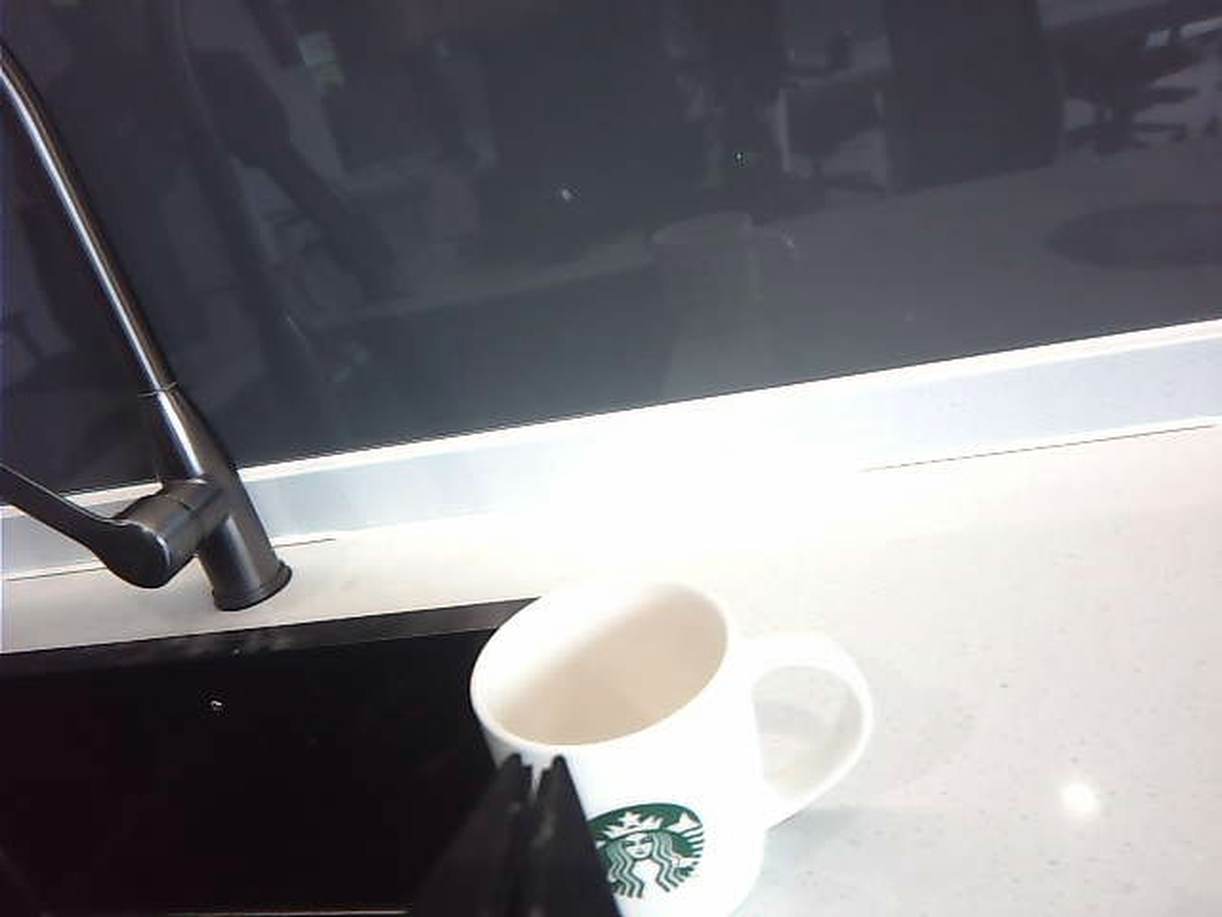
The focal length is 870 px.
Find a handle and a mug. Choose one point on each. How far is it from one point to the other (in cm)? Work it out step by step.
Handle: at (808, 778), depth: about 30.1 cm
Mug: at (625, 679), depth: about 30.7 cm
Gap across the image: about 7.1 cm
Depth gap = 30.7 - 30.1 = 0.6 cm
Total distance = sqrt(gap across the image^2 + depth gap^2) = sqrt(7.1^2 + 0.6^2) = 7.1 cm
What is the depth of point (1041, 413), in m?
0.49
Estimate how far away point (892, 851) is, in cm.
29.0
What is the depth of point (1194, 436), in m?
0.47
